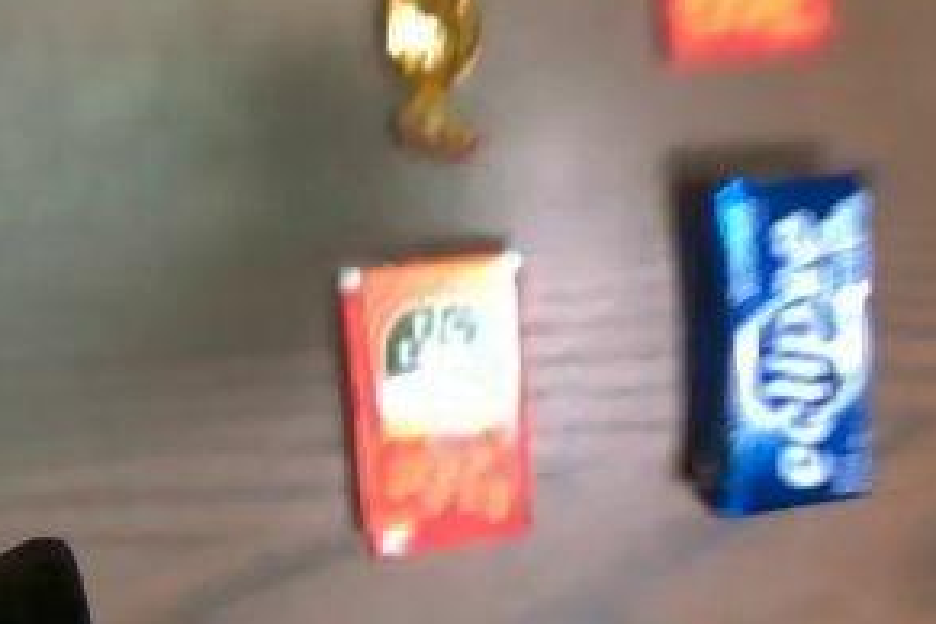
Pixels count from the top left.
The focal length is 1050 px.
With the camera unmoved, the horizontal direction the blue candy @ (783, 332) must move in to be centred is left.
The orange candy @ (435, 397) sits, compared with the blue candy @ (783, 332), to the left in the photo.
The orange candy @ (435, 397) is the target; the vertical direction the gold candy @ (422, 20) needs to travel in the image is down.
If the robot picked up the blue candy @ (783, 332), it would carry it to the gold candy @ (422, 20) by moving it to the left in the frame.
